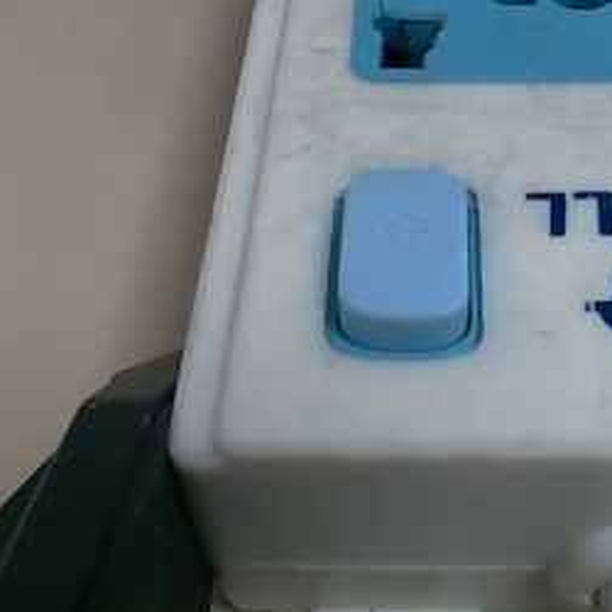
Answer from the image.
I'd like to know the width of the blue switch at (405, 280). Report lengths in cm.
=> 1.2 centimetres.
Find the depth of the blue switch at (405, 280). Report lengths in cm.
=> 7.9 centimetres.
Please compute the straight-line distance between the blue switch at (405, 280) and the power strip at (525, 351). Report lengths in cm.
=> 1.1 centimetres.
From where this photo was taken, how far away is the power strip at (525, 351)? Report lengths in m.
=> 0.078 metres.
